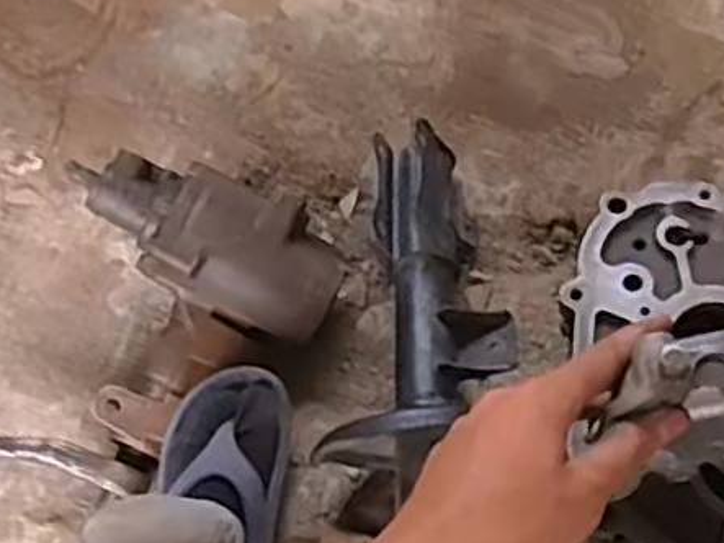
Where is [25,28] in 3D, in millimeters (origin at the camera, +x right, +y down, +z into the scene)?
(-356, -258, 1120)

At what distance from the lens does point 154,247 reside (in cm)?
83.4

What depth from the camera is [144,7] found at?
1.108m

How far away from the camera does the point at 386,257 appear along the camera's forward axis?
88.3cm

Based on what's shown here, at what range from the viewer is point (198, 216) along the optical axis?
0.840m

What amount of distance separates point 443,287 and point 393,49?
307 mm

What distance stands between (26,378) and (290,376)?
0.243m

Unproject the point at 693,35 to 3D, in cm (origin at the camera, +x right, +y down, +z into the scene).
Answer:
(33.9, -24.1, 100.6)

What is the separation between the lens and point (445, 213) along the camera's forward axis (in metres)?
0.888

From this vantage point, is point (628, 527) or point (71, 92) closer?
point (628, 527)

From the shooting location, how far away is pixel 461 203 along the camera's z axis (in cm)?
94.7

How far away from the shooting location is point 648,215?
663 mm

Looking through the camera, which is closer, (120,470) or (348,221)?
(120,470)

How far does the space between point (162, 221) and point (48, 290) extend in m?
0.202

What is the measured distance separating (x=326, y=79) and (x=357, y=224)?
160 millimetres

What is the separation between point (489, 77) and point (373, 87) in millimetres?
117

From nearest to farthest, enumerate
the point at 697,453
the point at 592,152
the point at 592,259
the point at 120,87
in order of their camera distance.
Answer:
the point at 697,453 → the point at 592,259 → the point at 592,152 → the point at 120,87

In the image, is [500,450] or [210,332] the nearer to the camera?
[500,450]

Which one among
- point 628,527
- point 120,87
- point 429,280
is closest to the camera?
point 628,527

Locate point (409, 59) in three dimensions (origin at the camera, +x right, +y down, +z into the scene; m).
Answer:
(0.050, -0.215, 1.030)

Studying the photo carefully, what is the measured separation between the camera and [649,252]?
25.63 inches

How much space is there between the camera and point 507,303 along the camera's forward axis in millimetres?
907

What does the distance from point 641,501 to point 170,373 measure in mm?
443
